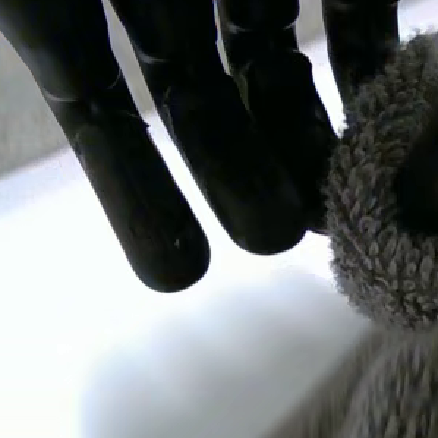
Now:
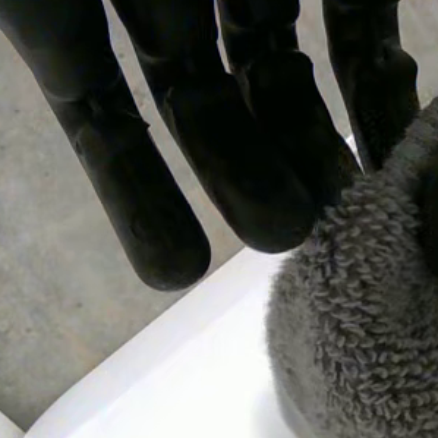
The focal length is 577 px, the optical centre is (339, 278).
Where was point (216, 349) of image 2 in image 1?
out of view
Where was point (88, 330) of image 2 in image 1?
out of view
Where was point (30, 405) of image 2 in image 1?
out of view
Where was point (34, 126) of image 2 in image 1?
out of view
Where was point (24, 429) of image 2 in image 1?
out of view
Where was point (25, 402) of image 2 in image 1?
out of view
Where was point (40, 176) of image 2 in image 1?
out of view
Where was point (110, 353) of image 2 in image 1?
out of view
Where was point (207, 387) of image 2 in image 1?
out of view
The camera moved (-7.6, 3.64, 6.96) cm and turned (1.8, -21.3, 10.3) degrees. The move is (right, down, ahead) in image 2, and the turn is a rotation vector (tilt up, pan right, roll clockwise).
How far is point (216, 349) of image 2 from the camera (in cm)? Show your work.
In image 1: out of view, so can't triangulate
Depth ~ 39.2 cm
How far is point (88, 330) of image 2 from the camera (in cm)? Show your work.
In image 1: out of view, so can't triangulate
Depth ~ 55.4 cm
